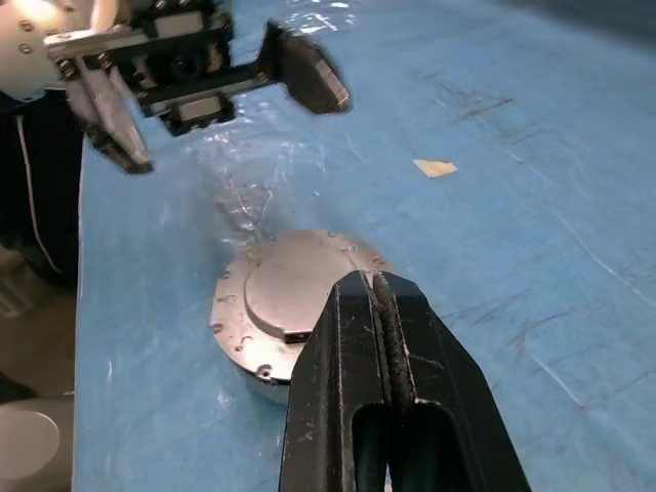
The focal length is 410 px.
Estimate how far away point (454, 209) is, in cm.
27.9
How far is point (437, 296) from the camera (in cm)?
23.3
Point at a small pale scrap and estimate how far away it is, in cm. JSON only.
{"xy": [436, 167], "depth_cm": 31.3}
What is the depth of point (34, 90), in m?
0.233
